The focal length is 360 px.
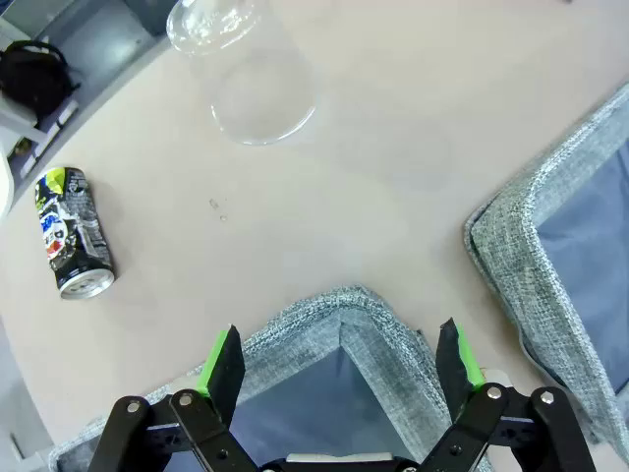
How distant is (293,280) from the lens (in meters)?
0.25

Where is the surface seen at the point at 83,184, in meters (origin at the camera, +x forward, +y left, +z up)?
(0.271, 0.211, 0.052)

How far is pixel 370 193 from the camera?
24.5 cm

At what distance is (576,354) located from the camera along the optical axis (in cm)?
13.4

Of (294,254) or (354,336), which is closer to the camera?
(354,336)

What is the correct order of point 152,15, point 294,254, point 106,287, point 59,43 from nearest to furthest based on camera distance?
point 294,254
point 106,287
point 152,15
point 59,43

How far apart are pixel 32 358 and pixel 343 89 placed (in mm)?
412

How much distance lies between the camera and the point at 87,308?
27.6cm

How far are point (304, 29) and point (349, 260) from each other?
19.8 cm

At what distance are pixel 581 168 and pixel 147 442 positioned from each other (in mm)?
298

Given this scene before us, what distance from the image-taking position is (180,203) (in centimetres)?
26.9

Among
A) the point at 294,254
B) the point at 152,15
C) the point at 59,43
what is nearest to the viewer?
the point at 294,254

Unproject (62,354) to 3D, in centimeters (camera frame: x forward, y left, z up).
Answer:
(27.8, 25.3, -11.1)

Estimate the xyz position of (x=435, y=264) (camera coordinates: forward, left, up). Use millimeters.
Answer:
(233, -80, -15)

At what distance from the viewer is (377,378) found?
22.1cm

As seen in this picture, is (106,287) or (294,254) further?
(106,287)

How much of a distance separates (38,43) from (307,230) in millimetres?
2003

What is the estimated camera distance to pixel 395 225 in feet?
0.79

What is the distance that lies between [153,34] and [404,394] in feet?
5.74

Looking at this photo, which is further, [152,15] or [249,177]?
[152,15]

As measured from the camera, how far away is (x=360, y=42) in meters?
0.26

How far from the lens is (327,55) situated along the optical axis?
0.859ft

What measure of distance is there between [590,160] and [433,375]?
0.20 m
